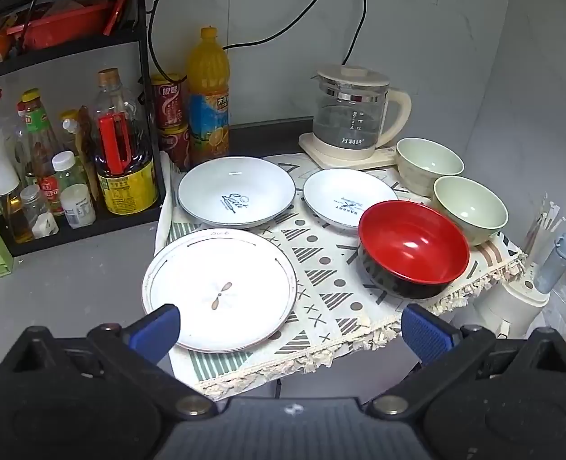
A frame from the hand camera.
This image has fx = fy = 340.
**Question:** Any idea how far the grey tabletop seen at (69, 286) is from the patterned cloth seen at (323, 286)? Tell me briefly.
**Answer:** Straight line: 0.369 m.

**Question:** What distance is the smaller white dish seen at (343, 198) from the camera at? Tell me briefly.
**Answer:** That's 0.598 m.

**Question:** Need depth of the flat plate seen at (219, 289) from the camera. Tell me briefly.
**Answer:** Its depth is about 0.430 m.

